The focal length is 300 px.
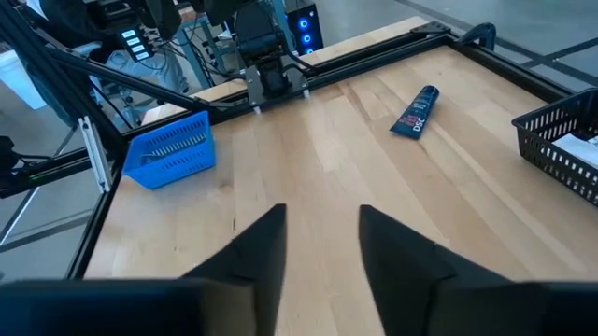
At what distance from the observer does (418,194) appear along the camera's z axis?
379 millimetres

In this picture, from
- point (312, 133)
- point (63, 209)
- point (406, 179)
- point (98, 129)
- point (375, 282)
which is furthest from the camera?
point (63, 209)

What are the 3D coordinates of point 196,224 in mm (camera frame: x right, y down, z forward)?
(-148, 85, 445)

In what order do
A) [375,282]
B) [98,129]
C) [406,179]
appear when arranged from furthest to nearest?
[98,129] > [406,179] > [375,282]

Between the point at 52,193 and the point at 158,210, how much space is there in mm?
2437

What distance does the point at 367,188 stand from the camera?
409 millimetres

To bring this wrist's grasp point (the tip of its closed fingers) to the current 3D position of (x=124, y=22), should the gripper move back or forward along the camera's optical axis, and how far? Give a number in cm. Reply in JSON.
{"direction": "forward", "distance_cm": 14.9}

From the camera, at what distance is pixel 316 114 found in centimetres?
57.3

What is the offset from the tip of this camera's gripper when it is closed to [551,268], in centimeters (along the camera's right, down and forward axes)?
(22.5, 7.6, 17.0)

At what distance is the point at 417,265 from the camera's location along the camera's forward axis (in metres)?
0.066

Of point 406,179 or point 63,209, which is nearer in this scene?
point 406,179

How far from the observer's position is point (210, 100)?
741 millimetres

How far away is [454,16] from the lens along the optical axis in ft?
8.901

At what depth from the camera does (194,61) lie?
1.828 meters

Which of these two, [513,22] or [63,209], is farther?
[513,22]

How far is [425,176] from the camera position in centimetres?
39.7

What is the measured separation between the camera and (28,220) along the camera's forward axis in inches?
82.95

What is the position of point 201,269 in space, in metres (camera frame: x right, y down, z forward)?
(-0.020, 0.021, 0.063)

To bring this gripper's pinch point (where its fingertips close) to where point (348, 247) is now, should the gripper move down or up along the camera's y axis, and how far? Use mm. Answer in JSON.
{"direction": "down", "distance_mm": 76}

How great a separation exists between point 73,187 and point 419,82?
102.37 inches

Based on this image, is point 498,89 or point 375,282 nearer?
point 375,282

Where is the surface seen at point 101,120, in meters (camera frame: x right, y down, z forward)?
(-0.390, -0.090, 0.598)

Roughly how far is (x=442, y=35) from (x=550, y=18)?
2.399 metres

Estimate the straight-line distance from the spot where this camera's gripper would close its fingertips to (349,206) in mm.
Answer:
293

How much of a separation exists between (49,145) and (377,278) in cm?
366.7

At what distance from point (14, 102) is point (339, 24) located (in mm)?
3853

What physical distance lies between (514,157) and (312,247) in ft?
0.914
